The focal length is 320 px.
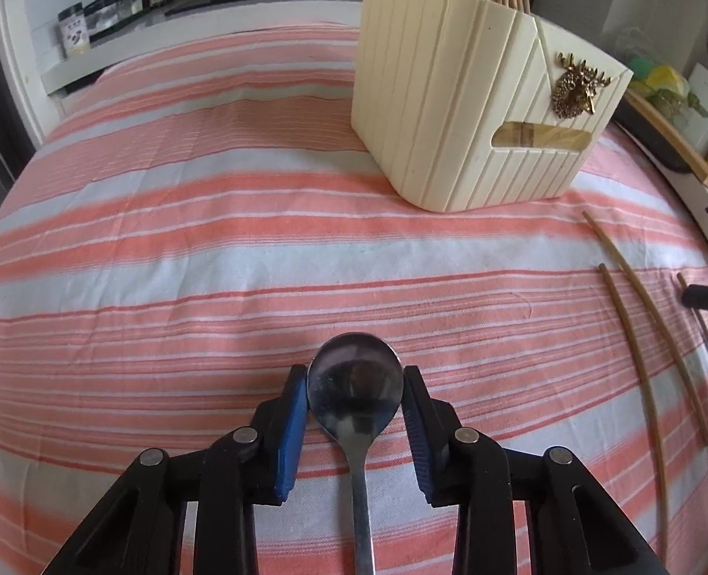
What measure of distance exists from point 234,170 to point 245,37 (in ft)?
1.19

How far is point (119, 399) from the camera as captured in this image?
0.11 metres

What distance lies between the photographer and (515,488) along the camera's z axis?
6.2cm

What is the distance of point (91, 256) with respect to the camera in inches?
5.58

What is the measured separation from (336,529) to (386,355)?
71mm

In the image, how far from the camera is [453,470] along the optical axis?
6.8 cm

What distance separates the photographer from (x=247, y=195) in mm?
172

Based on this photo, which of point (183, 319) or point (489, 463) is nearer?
point (489, 463)

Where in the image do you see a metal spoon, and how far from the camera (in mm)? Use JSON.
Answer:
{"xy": [356, 391], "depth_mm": 102}

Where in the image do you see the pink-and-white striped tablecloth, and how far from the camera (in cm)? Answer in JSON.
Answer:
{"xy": [200, 240], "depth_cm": 15.4}

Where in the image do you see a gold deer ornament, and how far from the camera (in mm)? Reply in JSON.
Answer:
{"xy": [576, 86], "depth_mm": 113}

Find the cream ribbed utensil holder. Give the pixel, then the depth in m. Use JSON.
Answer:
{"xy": [459, 105], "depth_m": 0.123}

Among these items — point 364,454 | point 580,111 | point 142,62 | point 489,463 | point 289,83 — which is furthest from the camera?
point 142,62

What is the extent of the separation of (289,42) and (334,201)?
1.127 ft

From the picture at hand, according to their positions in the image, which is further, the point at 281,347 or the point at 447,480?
the point at 281,347

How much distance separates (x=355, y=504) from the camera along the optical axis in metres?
0.10

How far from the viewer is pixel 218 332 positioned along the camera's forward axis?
0.13 metres

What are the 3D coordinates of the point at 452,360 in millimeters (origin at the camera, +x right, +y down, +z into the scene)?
(44, 32, 135)

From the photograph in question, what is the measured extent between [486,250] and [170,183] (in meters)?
0.20

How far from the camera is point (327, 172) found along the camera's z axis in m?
0.19

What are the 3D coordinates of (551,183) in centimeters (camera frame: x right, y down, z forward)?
(14.0, -7.5, 18.8)
